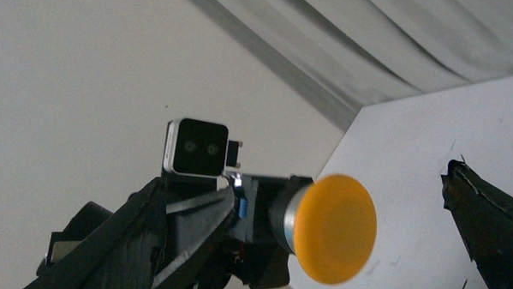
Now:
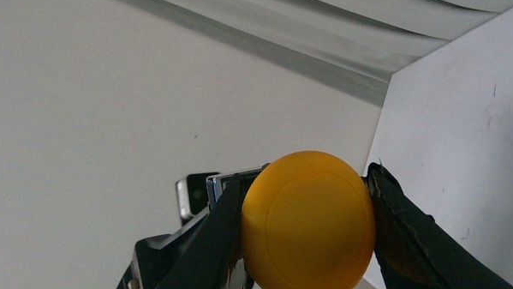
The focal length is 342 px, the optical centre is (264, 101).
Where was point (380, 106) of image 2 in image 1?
[344, 131]
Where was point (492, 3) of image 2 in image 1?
[470, 71]
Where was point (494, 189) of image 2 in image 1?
[429, 227]
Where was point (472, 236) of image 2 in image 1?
[401, 263]
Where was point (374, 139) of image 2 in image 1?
[329, 159]
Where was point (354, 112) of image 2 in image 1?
[318, 130]
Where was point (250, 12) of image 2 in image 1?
[257, 7]
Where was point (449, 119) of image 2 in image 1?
[405, 159]
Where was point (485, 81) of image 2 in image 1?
[445, 135]
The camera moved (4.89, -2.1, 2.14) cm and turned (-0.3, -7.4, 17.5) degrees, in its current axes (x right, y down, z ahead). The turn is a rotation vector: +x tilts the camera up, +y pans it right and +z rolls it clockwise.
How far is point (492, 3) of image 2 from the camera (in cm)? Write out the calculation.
Match in image 1: (470, 71)
Lens distortion: small
With the camera's turn undone = (470, 71) rotated by (0.3, 7.4, -17.5) degrees = (514, -7)
Disparity in x = 514 - 492 = 22 px
Pixels from centre = 514 - 264 = 250 px
Depth = (focal length · move right - pixels from centre · move ahead) / disparity = (342 · 4.89 - 250 · 2.14) / 22 = (1672.38 - 535) / 22 = 1137.38 / 22 = 51.7 cm
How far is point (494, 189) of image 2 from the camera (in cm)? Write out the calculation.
Match in image 1: (429, 227)
Lens distortion: small
With the camera's turn undone = (429, 227) rotated by (0.3, 7.4, -17.5) degrees = (520, 168)
Disparity in x = 520 - 494 = 26 px
Pixels from centre = 520 - 264 = 256 px
Depth = (focal length · move right - pixels from centre · move ahead) / disparity = (342 · 4.89 - 256 · 2.14) / 26 = (1672.38 - 547.84) / 26 = 1124.54 / 26 = 43.3 cm
